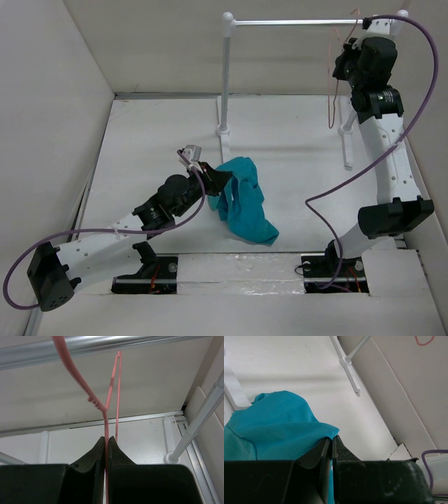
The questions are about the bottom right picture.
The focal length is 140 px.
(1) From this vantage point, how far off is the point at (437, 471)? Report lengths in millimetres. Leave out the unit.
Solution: 364
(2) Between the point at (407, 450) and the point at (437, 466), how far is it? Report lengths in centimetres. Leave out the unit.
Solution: 38.1
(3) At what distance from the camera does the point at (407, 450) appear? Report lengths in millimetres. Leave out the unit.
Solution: 725
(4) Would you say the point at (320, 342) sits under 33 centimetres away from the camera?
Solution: no
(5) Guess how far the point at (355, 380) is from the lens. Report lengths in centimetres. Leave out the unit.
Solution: 66.9
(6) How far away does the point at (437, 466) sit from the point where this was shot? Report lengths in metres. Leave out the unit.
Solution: 0.362
